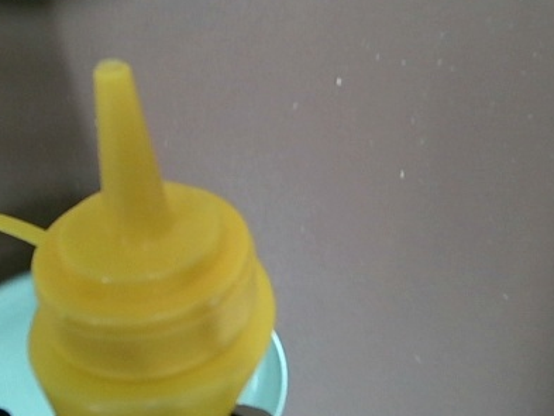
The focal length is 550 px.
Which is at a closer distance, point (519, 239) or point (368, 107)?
point (368, 107)

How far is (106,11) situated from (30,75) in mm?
42

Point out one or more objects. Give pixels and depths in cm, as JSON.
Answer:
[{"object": "yellow bottle", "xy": [145, 326], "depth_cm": 9.4}]

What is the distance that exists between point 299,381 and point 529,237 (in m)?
0.173

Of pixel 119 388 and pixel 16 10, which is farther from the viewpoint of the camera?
pixel 16 10

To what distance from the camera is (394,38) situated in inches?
10.37

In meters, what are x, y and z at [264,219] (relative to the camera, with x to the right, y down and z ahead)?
(-0.007, 0.006, 0.290)

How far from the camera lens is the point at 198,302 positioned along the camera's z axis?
0.316 feet

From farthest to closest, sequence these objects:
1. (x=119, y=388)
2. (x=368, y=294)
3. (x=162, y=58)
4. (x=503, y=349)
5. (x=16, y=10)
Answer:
(x=503, y=349) > (x=368, y=294) > (x=162, y=58) > (x=16, y=10) > (x=119, y=388)

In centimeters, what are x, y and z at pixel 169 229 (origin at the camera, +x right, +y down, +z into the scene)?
(-2.0, 0.4, 10.2)

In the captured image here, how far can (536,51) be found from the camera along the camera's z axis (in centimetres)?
29.4

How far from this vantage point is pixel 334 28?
0.251 meters

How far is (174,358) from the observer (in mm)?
99

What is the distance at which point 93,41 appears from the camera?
0.219 meters

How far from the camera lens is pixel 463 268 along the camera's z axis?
1.166ft

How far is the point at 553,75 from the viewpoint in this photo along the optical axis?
1.000ft

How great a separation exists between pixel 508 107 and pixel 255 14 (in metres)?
0.155

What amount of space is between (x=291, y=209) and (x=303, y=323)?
0.082 m
